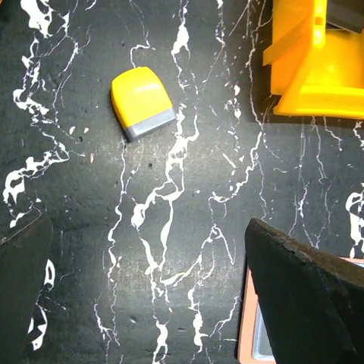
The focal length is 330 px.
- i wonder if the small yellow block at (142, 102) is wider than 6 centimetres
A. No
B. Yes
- A.
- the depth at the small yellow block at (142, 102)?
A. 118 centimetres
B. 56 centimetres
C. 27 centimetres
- C.
